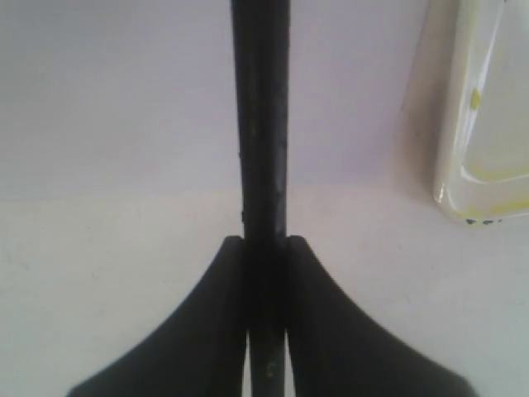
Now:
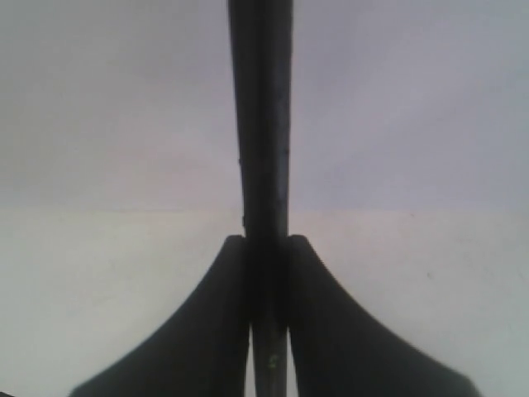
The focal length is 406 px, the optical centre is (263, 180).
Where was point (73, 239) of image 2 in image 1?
out of view
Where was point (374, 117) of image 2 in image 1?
[212, 88]
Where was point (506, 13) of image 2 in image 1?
out of view
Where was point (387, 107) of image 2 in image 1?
[220, 78]
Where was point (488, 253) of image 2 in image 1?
[359, 211]
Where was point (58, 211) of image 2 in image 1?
out of view
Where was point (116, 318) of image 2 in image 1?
[29, 304]
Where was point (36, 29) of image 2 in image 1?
out of view
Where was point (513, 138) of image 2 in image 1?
[341, 99]
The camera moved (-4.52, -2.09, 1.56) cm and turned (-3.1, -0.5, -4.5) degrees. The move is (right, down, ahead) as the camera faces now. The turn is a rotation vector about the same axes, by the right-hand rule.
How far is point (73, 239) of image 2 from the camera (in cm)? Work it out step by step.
Same point in image 1: out of view, so can't triangulate
Depth ≈ 14.3 cm
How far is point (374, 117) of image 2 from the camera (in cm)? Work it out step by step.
Same point in image 1: (212, 88)
Lens distortion: small
Without the rotation = (212, 88) rotated by (3.1, 0.5, 4.5) degrees = (223, 61)
Disparity in x = 223 - 374 = -151 px
Pixels from centre = 223 - 263 = -40 px
Depth = (focal length * move right - pixels from centre * move ahead) / disparity = (406 * (-4.52) - (-40) * 1.56) / (-151) = (-1835.12 - (-62.4)) / (-151) = -1772.72 / (-151) = 11.7 cm
